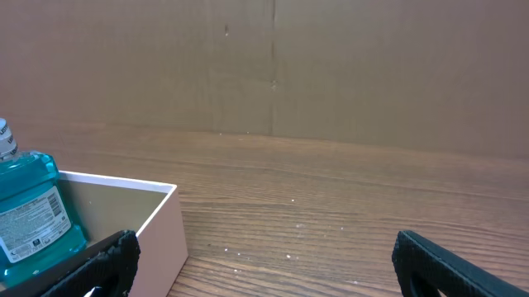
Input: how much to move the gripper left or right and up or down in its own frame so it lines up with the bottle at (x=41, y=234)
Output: 22.4 cm to the left / 12.1 cm down
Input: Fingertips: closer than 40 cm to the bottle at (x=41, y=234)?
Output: Yep
